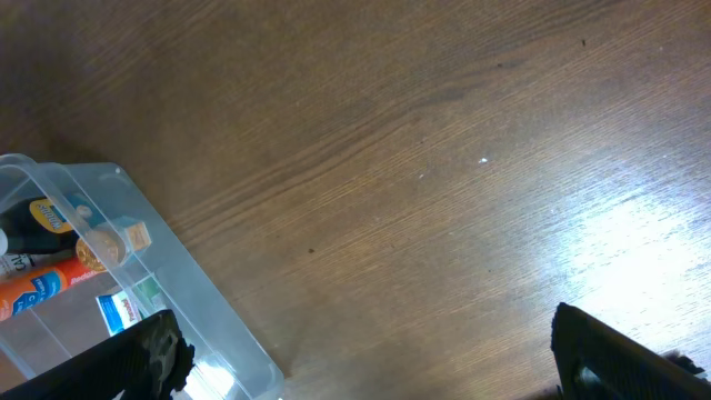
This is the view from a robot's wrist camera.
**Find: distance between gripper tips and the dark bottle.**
34.2 centimetres.

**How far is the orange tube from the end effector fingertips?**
32.6 centimetres.

